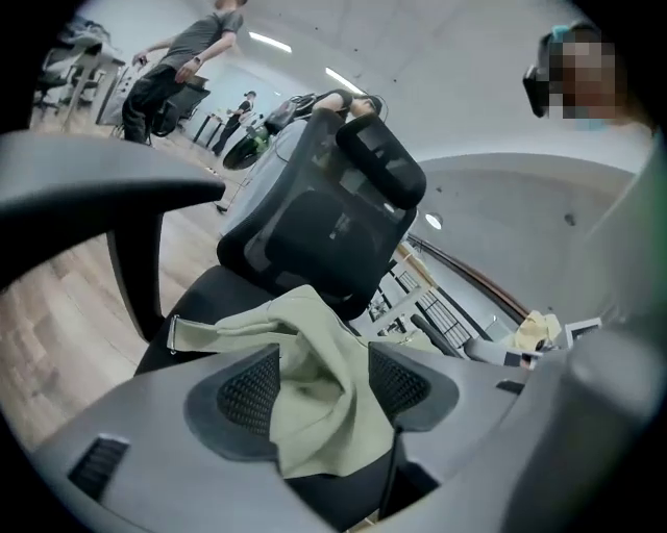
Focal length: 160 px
The distance separating the surface at column 476, row 239 and the surface at column 274, row 143 is roughly 522.1 centimeters.
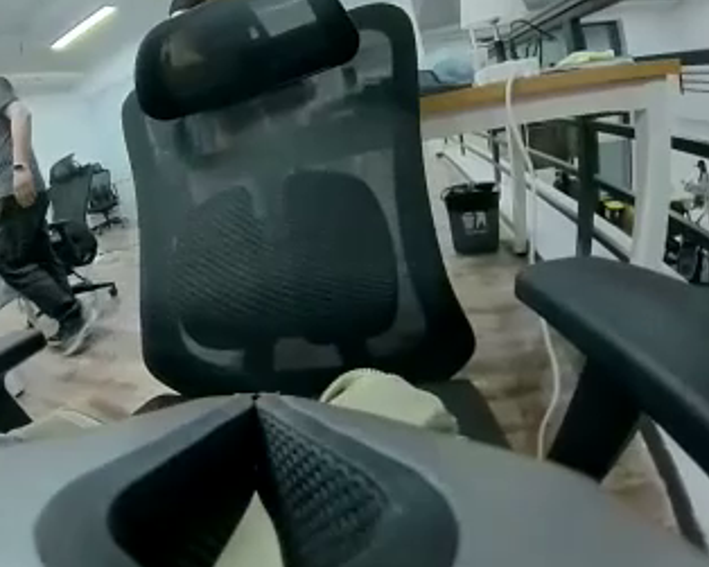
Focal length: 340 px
The distance separating the surface at column 80, row 118 and the surface at column 357, row 249 is roughly 610.8 centimeters.
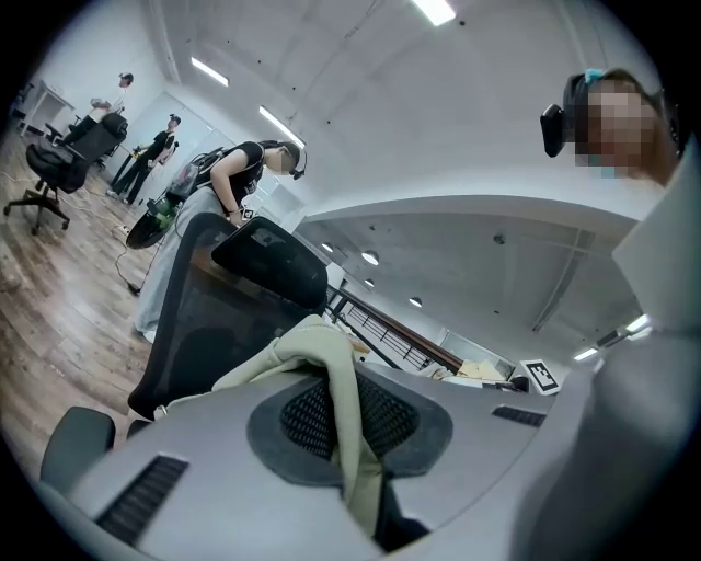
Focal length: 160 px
The distance separating the surface at column 329, row 216 and the surface at column 325, row 129 is roughly 206.5 centimeters.
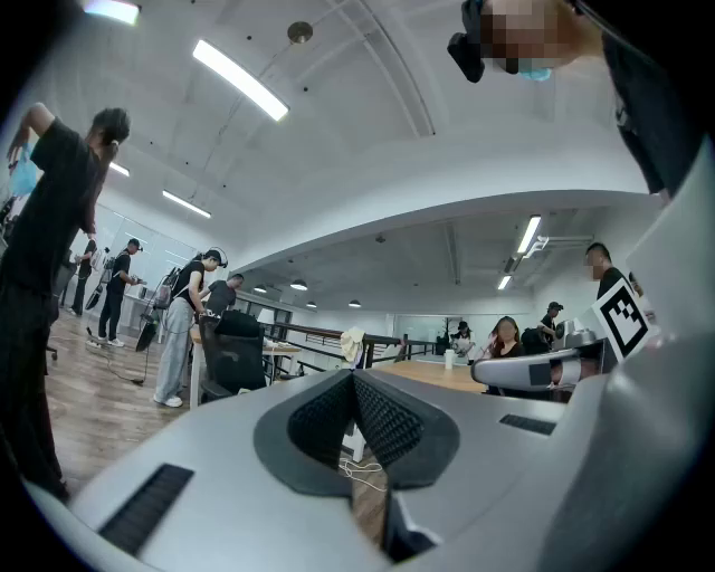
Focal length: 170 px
The distance separating the surface at column 393, row 301 and the surface at column 484, row 372 is roughly 659.7 centimeters.
